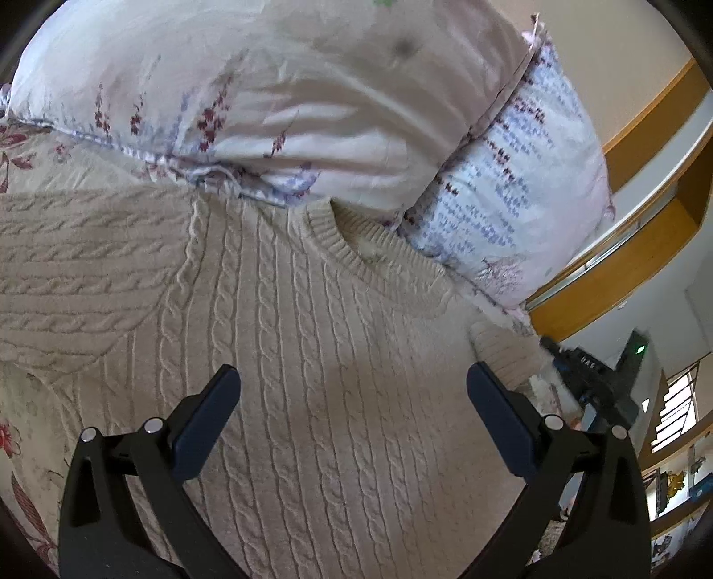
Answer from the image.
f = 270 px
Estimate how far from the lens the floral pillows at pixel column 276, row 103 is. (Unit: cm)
15.7 cm
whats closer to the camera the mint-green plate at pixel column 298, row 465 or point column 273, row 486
no mint-green plate in this image
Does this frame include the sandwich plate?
nope
